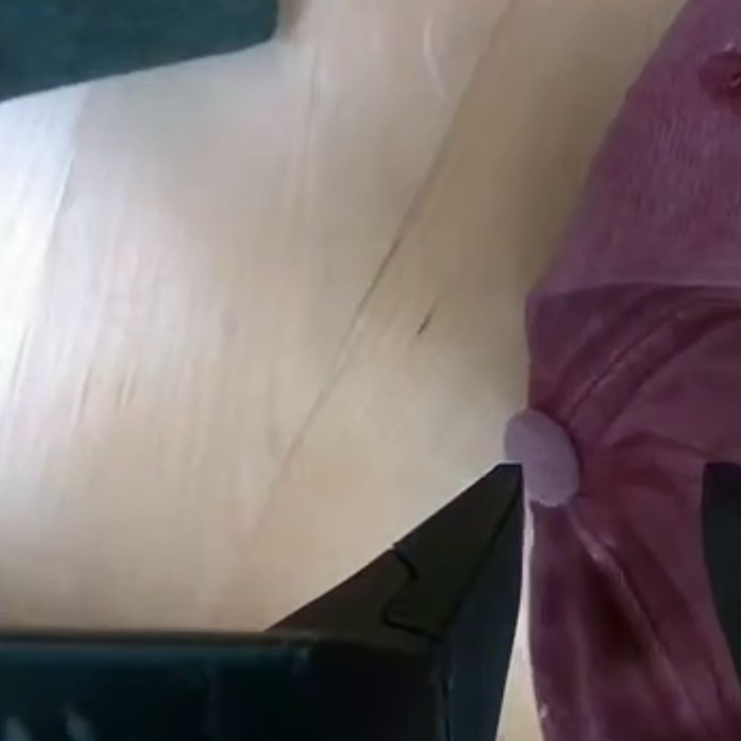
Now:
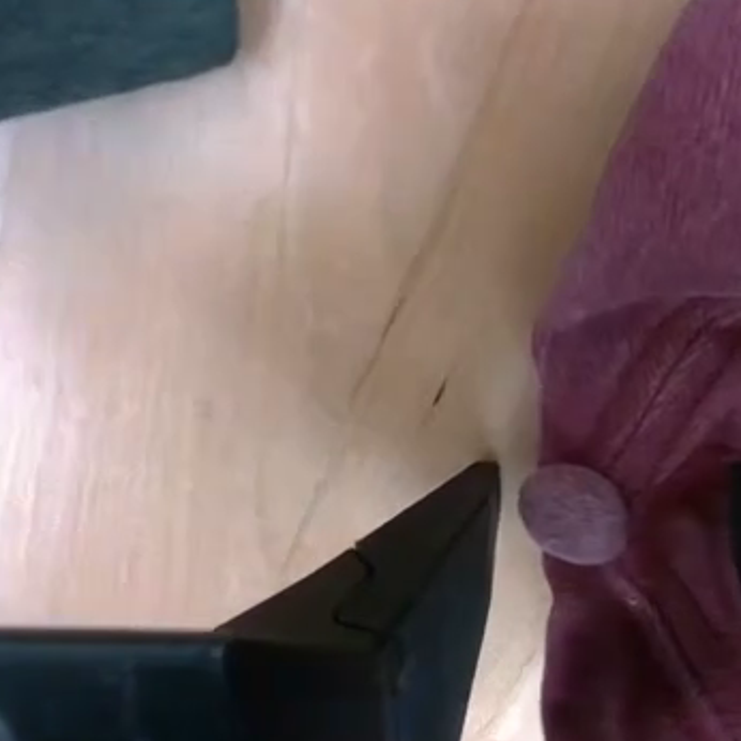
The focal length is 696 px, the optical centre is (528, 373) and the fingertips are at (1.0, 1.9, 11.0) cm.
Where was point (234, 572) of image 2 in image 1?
[245, 464]
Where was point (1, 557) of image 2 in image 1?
[53, 438]
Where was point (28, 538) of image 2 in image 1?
[76, 422]
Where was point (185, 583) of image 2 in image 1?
[204, 468]
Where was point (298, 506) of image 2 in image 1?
[302, 411]
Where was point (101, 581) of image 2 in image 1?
[134, 461]
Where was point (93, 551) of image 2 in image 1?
[129, 434]
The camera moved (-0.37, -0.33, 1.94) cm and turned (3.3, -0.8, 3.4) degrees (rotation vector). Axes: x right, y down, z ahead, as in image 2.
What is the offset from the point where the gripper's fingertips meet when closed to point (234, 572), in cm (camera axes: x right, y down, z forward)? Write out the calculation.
Same point in image 1: (245, 464)
Lens distortion: small
With the camera's turn undone = (245, 464) rotated by (-3.3, 0.8, -3.4) degrees = (261, 521)
Disparity in y = 521 - 572 = -51 px
Pixels from centre = 521 - 373 = 148 px
Depth = (focal length * move down - pixels from centre * move ahead) / disparity = (696 * (-0.33) - 148 * 1.94) / (-51) = (-229.68 - 287.12) / (-51) = -516.8 / (-51) = 10.1 cm
Right of the camera = (x - centre x) * depth / focal length = (234 - 528) * 10.1 / 696 = -4.3 cm
Down from the camera = (y - centre y) * depth / focal length = (572 - 373) * 10.1 / 696 = 2.9 cm
From the fingertips = (right, down, depth) - fingertips = (-4.3, 2.9, 10.1) - (1.0, 1.9, 11.0) = (-5.3, 1.0, -0.9) cm
Would closing now pinch that exact spot? no
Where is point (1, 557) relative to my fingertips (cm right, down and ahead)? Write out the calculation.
Same point in image 1: (53, 438)
Lens distortion: small
With the camera's turn undone = (53, 438) rotated by (-3.3, 0.8, -3.4) degrees = (69, 506)
Disparity in x = 69 - 1 = 68 px
Pixels from centre = 69 - 528 = -459 px
Depth = (focal length * move right - pixels from centre * move ahead) / disparity = (696 * (-0.37) - (-459) * 1.94) / 68 = (-257.52 - (-890.46)) / 68 = 632.94 / 68 = 9.3 cm
Right of the camera = (x - centre x) * depth / focal length = (1 - 528) * 9.3 / 696 = -7.0 cm
Down from the camera = (y - centre y) * depth / focal length = (557 - 373) * 9.3 / 696 = 2.5 cm
From the fingertips = (right, down, depth) - fingertips = (-7.0, 2.5, 9.3) - (1.0, 1.9, 11.0) = (-8.0, 0.6, -1.7) cm
Would closing now pinch that exact spot? no
